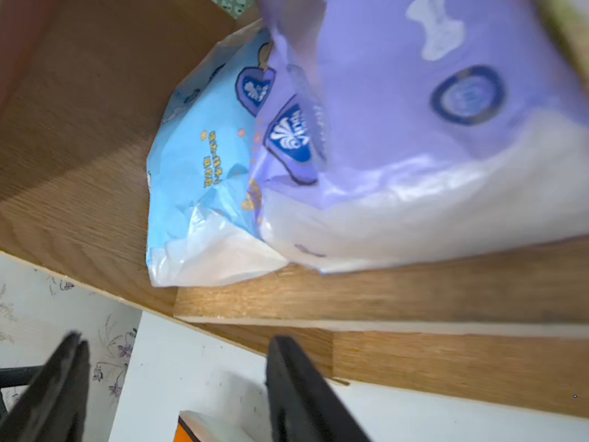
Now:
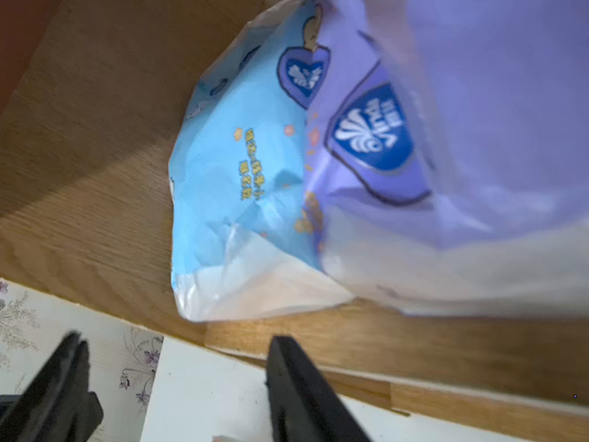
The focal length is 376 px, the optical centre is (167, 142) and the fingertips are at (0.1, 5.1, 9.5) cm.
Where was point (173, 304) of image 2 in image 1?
[147, 279]
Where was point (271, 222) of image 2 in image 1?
[224, 202]
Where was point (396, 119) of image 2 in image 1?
[306, 125]
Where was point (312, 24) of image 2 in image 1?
[266, 49]
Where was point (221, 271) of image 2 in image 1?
[186, 241]
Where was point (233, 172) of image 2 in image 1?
[199, 166]
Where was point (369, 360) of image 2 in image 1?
[296, 310]
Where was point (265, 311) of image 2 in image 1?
[222, 279]
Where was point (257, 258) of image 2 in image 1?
[214, 230]
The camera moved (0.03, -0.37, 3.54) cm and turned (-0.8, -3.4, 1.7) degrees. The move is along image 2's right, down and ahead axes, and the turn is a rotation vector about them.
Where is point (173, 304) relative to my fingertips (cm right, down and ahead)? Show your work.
In image 1: (147, 279)
Lens distortion: small
With the camera's turn undone = (147, 279) rotated by (0.8, 3.4, -1.7) degrees = (173, 273)
Parallax in y = 273 - 304 = -31 px
Pixels from centre = 273 - 142 = 131 px
Depth = (focal length * move down - pixels from centre * move ahead) / parallax = (376 * (-0.37) - 131 * 3.54) / (-31) = (-139.12 - 463.74) / (-31) = -602.86 / (-31) = 19.4 cm
Right of the camera ~ 0.3 cm
Down from the camera ~ 7.8 cm
From the fingertips = (right, down, depth) - fingertips = (0.3, 7.8, 19.4) - (0.1, 5.1, 9.5) = (0.2, 2.7, 9.9) cm
Would closing now pinch that exact spot? no
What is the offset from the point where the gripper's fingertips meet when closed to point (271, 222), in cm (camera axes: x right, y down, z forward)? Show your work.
In image 1: (224, 202)
Lens distortion: small
With the camera's turn undone = (224, 202) rotated by (0.8, 3.4, -1.7) degrees = (249, 195)
Parallax in y = 195 - 222 = -27 px
Pixels from centre = 195 - 142 = 53 px
Depth = (focal length * move down - pixels from centre * move ahead) / parallax = (376 * (-0.37) - 53 * 3.54) / (-27) = (-139.12 - 187.62) / (-27) = -326.74 / (-27) = 12.1 cm
Right of the camera ~ 3.4 cm
Down from the camera ~ 2.4 cm
From the fingertips = (right, down, depth) - fingertips = (3.4, 2.4, 12.1) - (0.1, 5.1, 9.5) = (3.3, -2.7, 2.6) cm
Would closing now pinch that exact spot? no
